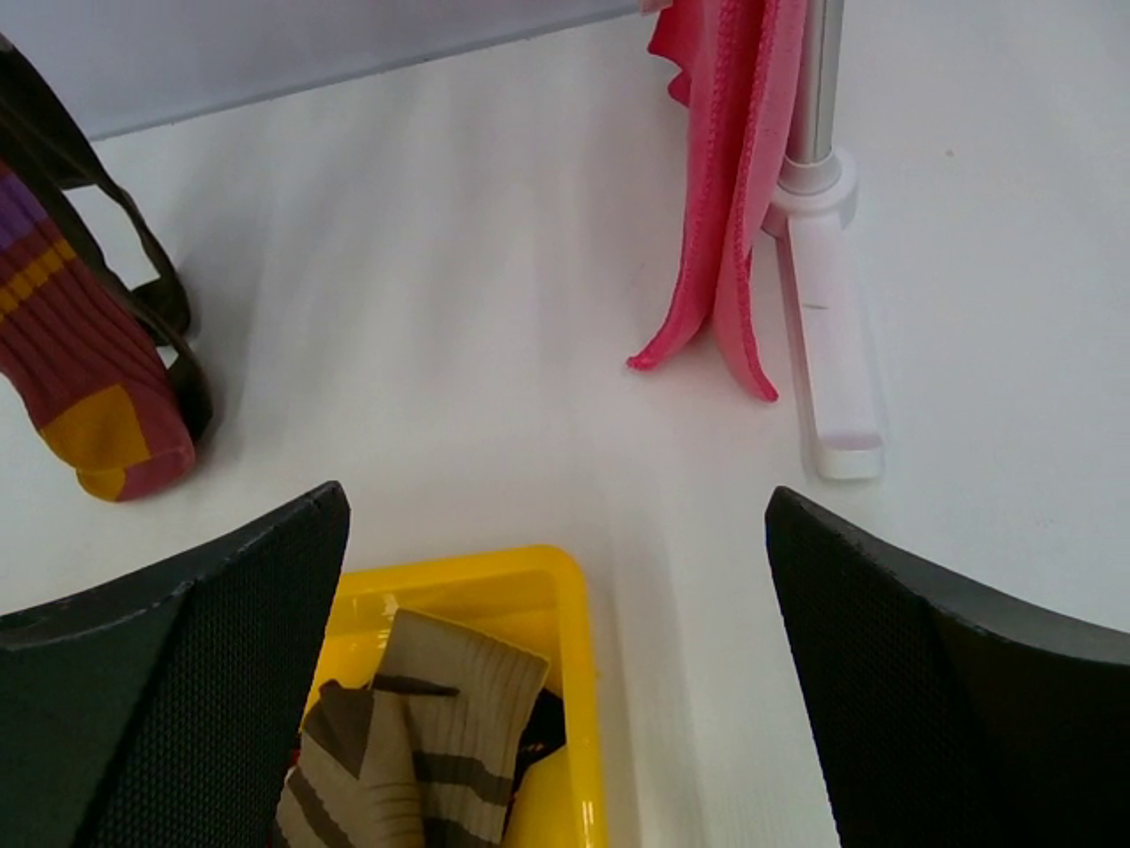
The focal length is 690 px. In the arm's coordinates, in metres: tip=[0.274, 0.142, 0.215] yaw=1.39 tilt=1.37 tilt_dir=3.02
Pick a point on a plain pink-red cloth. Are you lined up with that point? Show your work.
Plain pink-red cloth: pixel (735, 48)
Where the gripper would land if it went straight down: (669, 659)
Error right in the picture ≈ 0.053 m
Error up in the picture ≈ 0.142 m
Picture right, in the arm's axes = (cos(yaw), sin(yaw)) = (cos(1.39), sin(1.39)) = (0.180, 0.984)
Picture up, in the arm's axes = (-sin(yaw), cos(yaw)) = (-0.984, 0.180)
Move = error right * picture right + error up * picture up = 0.053 * (0.180, 0.984) + 0.142 * (-0.984, 0.180) = (-0.130, 0.078) m
New position = tip + move = (0.274, 0.142) + (-0.130, 0.078) = (0.144, 0.220) m
Distance to move = sqrt((-0.130)^2 + 0.078^2) = 0.152 m
Lined up (within 0.02 m)? 0.152 >= 0.02, so no
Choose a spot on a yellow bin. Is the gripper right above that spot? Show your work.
Yellow bin: pixel (519, 596)
Where the gripper would land if it went straight down: (669, 659)
Error right in the picture ≈ -0.061 m
Error up in the picture ≈ 0.024 m
Picture right, in the arm's axes = (cos(yaw), sin(yaw)) = (cos(1.39), sin(1.39)) = (0.180, 0.984)
Picture up, in the arm's axes = (-sin(yaw), cos(yaw)) = (-0.984, 0.180)
Move = error right * picture right + error up * picture up = -0.061 * (0.180, 0.984) + 0.024 * (-0.984, 0.180) = (-0.035, -0.056) m
New position = tip + move = (0.274, 0.142) + (-0.035, -0.056) = (0.239, 0.086) m
Distance to move = sqrt((-0.035)^2 + (-0.056)^2) = 0.066 m
Lined up (within 0.02 m)? 0.066 >= 0.02, so no
